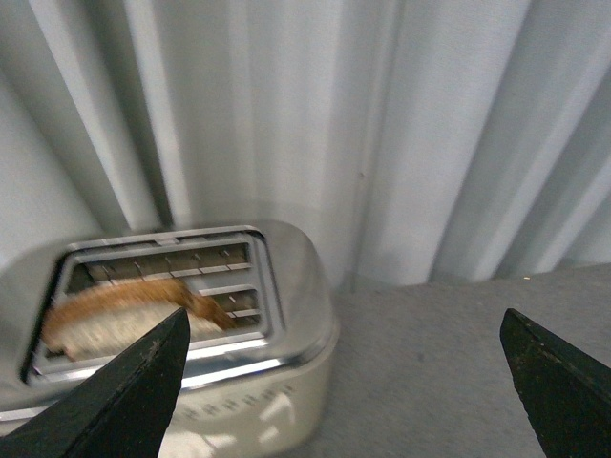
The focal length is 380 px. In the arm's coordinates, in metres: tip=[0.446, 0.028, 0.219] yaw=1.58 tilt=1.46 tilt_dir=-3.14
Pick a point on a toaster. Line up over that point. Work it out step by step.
Toaster: at (251, 400)
Where the gripper would land: below the picture
Offset right in the picture: about -0.036 m
Offset up in the picture: about 0.076 m
Picture right, in the arm's axes = (cos(yaw), sin(yaw)) = (cos(1.58), sin(1.58)) = (-0.009, 1.000)
Picture up, in the arm's axes = (-sin(yaw), cos(yaw)) = (-1.000, -0.009)
Move = offset right * picture right + offset up * picture up = -0.036 * (-0.009, 1.000) + 0.076 * (-1.000, -0.009) = (-0.076, -0.037) m
Goal = tip + move = (0.446, 0.028) + (-0.076, -0.037) = (0.370, -0.009) m
Length of the move = sqrt((-0.076)^2 + (-0.037)^2) = 0.085 m
Already lined up (within 0.02 m)? 0.085 >= 0.02, so no
